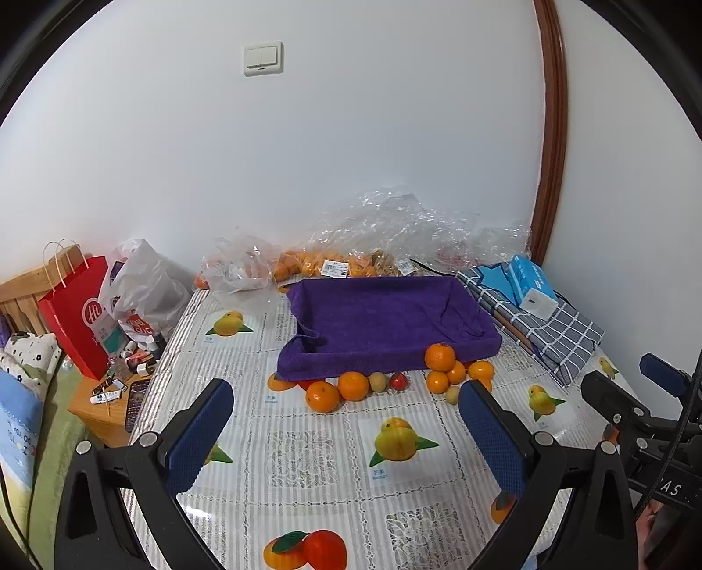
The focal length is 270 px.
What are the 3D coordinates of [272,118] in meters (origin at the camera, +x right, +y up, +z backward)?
(-0.166, 0.413, -0.479)

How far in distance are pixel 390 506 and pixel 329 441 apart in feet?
0.35

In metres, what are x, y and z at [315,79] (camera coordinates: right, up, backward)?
(-0.068, 0.496, -0.437)

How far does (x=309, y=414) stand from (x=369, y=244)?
0.42m

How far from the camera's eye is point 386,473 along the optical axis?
9.99 inches

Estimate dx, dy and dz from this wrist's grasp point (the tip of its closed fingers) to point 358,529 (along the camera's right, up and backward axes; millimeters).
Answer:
(12, -190, -69)

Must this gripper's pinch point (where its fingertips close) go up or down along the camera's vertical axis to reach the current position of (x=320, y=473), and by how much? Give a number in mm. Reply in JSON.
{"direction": "down", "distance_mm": 150}

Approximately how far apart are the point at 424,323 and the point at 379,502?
315 millimetres

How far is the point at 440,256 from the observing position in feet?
2.04

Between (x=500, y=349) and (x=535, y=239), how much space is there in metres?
0.51

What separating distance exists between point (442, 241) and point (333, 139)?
0.36 m

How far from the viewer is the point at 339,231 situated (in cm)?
61.9

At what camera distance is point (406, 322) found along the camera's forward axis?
1.541ft

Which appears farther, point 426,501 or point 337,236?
point 337,236

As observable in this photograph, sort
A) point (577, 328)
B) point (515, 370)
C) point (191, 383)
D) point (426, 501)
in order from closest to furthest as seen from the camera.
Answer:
point (426, 501) → point (191, 383) → point (515, 370) → point (577, 328)

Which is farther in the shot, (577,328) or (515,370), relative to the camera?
(577,328)

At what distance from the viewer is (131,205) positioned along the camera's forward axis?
1.706 ft

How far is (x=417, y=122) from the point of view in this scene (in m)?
0.52

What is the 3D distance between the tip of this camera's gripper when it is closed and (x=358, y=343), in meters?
0.30

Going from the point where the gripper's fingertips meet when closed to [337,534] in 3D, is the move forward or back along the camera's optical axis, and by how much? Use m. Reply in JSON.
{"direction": "forward", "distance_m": 0.064}

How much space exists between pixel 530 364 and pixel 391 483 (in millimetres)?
319

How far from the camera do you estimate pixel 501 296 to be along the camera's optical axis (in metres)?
0.49

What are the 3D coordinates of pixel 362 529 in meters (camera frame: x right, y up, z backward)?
(0.016, -0.226, -0.199)

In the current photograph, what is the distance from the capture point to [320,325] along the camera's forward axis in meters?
0.46

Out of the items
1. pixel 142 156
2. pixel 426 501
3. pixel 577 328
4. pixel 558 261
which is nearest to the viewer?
pixel 426 501

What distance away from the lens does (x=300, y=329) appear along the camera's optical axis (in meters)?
0.41
